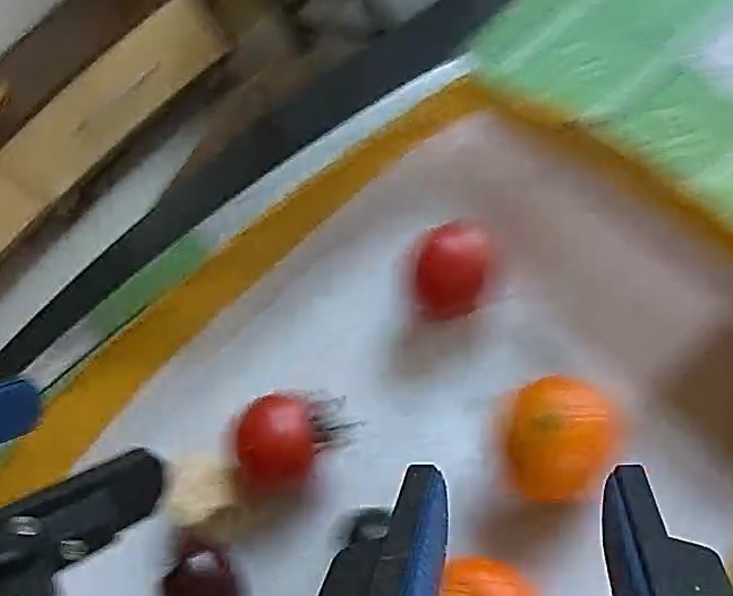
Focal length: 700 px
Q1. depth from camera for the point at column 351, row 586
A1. Maybe 0.09 m.

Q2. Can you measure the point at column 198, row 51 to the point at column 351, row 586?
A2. My estimate is 1.74 m.

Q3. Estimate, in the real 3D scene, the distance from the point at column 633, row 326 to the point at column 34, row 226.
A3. The distance is about 1.76 m.

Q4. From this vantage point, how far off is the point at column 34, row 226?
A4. About 1.67 m.

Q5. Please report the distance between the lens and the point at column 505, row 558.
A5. Its depth is about 0.19 m.

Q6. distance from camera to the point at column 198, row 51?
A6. Roughly 1.64 m from the viewpoint.

